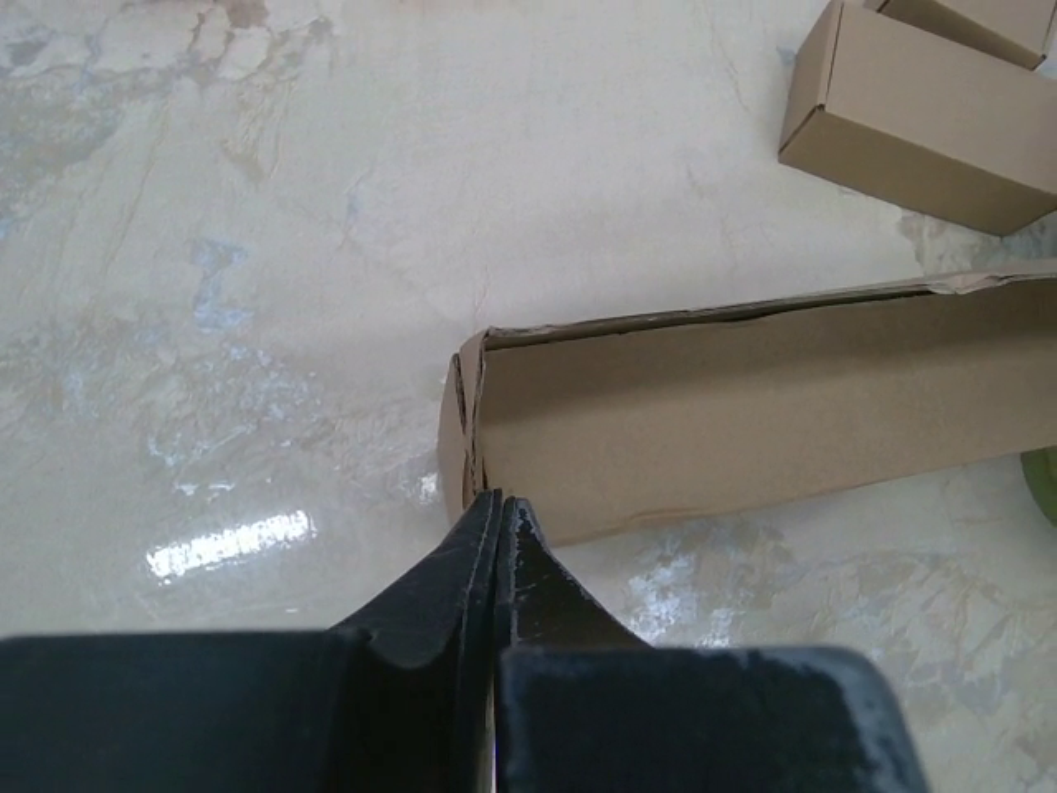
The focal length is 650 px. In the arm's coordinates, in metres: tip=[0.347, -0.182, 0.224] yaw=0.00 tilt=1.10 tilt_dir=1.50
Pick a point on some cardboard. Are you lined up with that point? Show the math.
Cardboard: pixel (904, 116)
Where the gripper would land if lowered vertically: (466, 544)
Gap right in the picture ≈ 0.268 m
Gap up in the picture ≈ 0.265 m
Picture right, in the arm's axes = (cos(yaw), sin(yaw)) = (cos(0.00), sin(0.00)) = (1.000, 0.000)
Picture up, in the arm's axes = (-sin(yaw), cos(yaw)) = (0.000, 1.000)
Move = gap right × picture right + gap up × picture up = 0.268 × (1.000, 0.000) + 0.265 × (0.000, 1.000) = (0.268, 0.265) m
Target = tip + move = (0.347, -0.182) + (0.268, 0.265) = (0.615, 0.083) m
Length of the move = √(0.268² + 0.265²) = 0.377 m
Lined up (within 0.02 m)? 0.377 ≥ 0.02, so no
